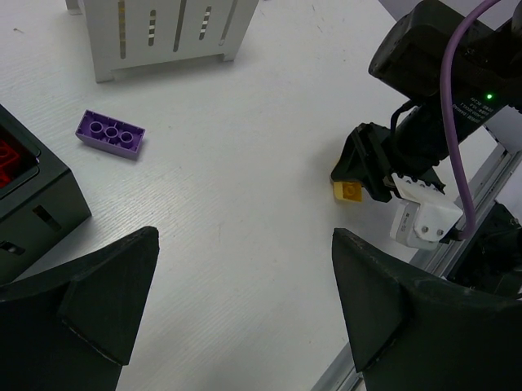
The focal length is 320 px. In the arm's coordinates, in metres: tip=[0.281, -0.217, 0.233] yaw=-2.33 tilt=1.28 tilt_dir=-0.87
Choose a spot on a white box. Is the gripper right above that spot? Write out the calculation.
White box: pixel (163, 32)
Going straight down, the gripper lands at: (178, 284)
Offset right in the image ≈ -0.051 m
Offset up in the image ≈ 0.258 m
Image right, in the arm's axes = (cos(yaw), sin(yaw)) = (cos(-2.33), sin(-2.33)) = (-0.688, -0.725)
Image up, in the arm's axes = (-sin(yaw), cos(yaw)) = (0.725, -0.688)
Move = offset right × image right + offset up × image up = -0.051 × (-0.688, -0.725) + 0.258 × (0.725, -0.688) = (0.222, -0.141) m
Target = tip + move = (0.281, -0.217) + (0.222, -0.141) = (0.503, -0.358) m
Distance to move = √(0.222² + (-0.141)²) = 0.263 m
Lined up (within 0.02 m)? 0.263 ≥ 0.02, so no
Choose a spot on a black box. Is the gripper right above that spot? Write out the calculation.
Black box: pixel (41, 203)
Going straight down, the gripper lands at: (178, 284)
Offset right in the image ≈ -0.113 m
Offset up in the image ≈ 0.038 m
Image right, in the arm's axes = (cos(yaw), sin(yaw)) = (cos(-2.33), sin(-2.33)) = (-0.688, -0.725)
Image up, in the arm's axes = (-sin(yaw), cos(yaw)) = (0.725, -0.688)
Move = offset right × image right + offset up × image up = -0.113 × (-0.688, -0.725) + 0.038 × (0.725, -0.688) = (0.105, 0.056) m
Target = tip + move = (0.281, -0.217) + (0.105, 0.056) = (0.386, -0.161) m
Distance to move = √(0.105² + 0.056²) = 0.119 m
Lined up (within 0.02 m)? 0.119 ≥ 0.02, so no
